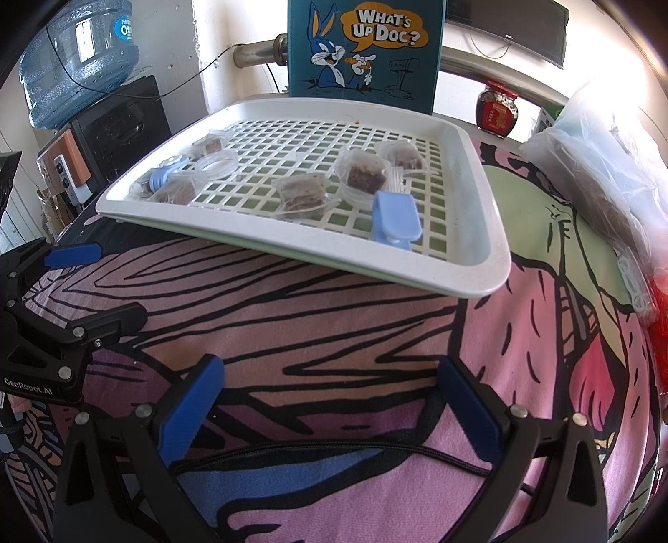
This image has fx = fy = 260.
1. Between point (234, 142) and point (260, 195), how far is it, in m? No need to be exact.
0.13 m
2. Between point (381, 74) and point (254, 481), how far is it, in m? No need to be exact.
0.49 m
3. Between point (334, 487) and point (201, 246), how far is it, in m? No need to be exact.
0.16 m
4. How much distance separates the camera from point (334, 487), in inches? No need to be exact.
3 in
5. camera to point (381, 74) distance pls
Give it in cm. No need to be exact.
31 cm
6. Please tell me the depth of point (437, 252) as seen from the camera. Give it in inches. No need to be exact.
6 in
